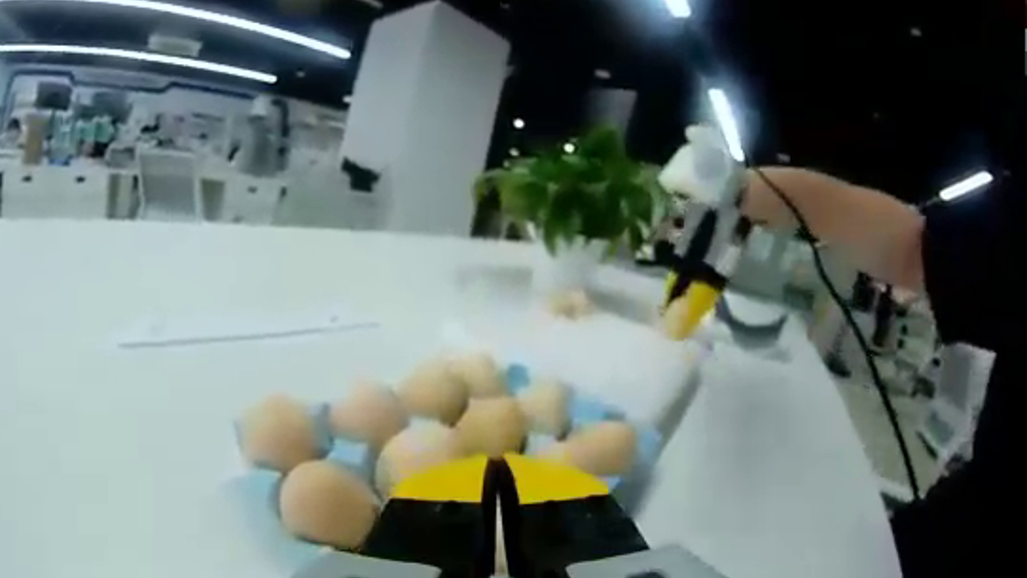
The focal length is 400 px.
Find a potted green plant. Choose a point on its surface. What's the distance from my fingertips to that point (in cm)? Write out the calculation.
Where the fingertips would meet: pixel (481, 423), depth ≈ 12.4 cm
Potted green plant: pixel (582, 196), depth ≈ 73.2 cm
Ahead = object depth - fingertip depth = 73.2 - 12.4 = 60.8 cm
Right of the fingertips ≈ 17.7 cm
Down from the fingertips ≈ -18.6 cm
Distance = √(ahead² + right² + down²) = √(60.8² + 17.7² + (-18.6)²) = 66.0 cm
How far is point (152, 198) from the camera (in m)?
1.509
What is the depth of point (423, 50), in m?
2.985
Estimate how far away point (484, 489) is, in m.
0.090
